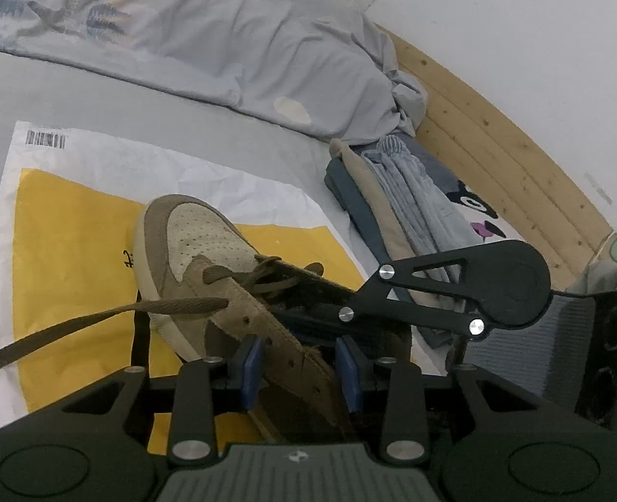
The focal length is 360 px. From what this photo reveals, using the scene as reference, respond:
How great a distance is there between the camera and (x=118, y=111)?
1.206ft

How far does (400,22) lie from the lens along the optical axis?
1.311 meters

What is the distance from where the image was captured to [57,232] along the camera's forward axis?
0.606 ft

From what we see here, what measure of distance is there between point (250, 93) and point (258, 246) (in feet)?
1.706

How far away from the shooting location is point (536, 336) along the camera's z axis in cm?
15.0

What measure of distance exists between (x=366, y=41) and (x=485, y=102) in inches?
18.64

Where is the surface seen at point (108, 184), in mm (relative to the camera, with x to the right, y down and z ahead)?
(-155, -52, 249)

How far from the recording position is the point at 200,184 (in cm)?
33.1

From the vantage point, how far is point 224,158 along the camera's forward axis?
459 millimetres

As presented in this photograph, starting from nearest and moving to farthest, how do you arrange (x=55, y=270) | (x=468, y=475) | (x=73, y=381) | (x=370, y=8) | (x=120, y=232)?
(x=468, y=475), (x=73, y=381), (x=55, y=270), (x=120, y=232), (x=370, y=8)

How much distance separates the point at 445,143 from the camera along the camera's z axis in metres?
1.153

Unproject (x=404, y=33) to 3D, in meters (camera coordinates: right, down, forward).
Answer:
(0.411, -0.914, 1.296)

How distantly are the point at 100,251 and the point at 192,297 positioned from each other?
8.3 centimetres

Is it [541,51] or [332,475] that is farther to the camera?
[541,51]

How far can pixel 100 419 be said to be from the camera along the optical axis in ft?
0.202

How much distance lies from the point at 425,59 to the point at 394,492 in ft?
4.770

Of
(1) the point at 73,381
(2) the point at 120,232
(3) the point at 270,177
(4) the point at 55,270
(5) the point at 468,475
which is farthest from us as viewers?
(3) the point at 270,177

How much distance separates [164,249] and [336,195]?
0.427 m

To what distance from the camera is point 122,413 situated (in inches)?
2.60

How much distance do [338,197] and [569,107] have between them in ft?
3.182

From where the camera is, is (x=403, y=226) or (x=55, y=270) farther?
(x=403, y=226)

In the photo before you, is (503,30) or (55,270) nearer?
(55,270)

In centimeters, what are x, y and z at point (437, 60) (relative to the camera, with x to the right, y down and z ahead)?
(50.6, -73.8, 121.2)
